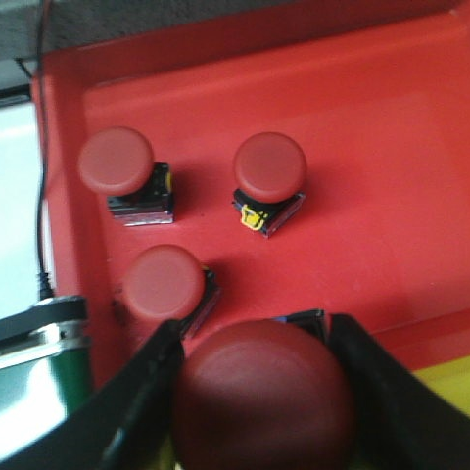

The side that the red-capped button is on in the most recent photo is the left.
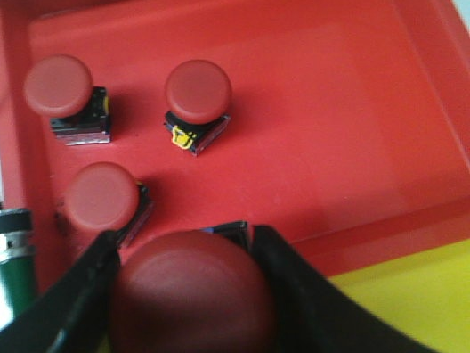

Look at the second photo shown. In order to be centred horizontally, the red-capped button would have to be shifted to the right.
